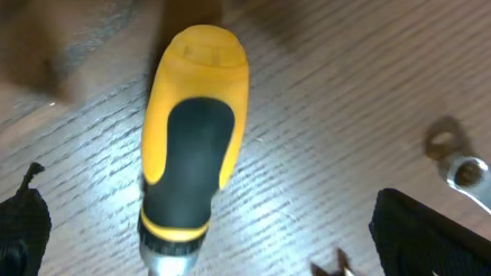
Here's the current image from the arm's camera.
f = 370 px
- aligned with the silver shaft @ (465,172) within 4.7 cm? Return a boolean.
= False
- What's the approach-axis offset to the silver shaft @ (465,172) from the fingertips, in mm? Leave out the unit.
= 40
